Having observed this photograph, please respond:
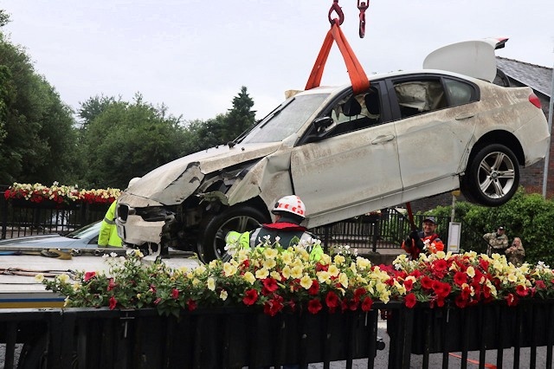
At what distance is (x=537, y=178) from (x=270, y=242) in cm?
2622

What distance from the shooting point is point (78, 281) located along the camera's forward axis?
4219mm

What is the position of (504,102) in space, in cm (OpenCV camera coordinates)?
(262, -94, 788)

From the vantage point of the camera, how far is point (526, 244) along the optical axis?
744 inches

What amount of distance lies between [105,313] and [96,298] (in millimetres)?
159

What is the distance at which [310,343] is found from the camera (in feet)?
13.8

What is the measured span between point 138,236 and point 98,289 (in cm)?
287

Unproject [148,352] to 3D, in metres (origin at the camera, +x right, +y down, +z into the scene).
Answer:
(-0.70, 0.91, 3.71)

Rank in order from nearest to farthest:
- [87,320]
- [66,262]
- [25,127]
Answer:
[87,320] < [66,262] < [25,127]

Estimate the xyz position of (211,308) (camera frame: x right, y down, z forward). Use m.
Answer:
(-0.37, 0.69, 3.82)

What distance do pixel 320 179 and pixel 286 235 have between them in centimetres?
177

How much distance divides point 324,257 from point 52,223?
1285 centimetres

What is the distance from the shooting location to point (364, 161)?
22.9 ft

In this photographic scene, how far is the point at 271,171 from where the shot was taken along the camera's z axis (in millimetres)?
6637

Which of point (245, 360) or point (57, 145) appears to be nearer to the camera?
point (245, 360)

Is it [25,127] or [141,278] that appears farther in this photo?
[25,127]

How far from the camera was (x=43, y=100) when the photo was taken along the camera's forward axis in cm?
4588

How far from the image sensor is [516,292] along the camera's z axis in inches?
191

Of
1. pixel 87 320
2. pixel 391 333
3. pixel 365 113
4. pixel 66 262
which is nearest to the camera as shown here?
pixel 87 320

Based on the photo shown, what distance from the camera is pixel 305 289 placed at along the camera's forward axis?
13.2ft

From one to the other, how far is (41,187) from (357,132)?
1019 centimetres

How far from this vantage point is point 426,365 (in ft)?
15.3

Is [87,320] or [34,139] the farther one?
[34,139]
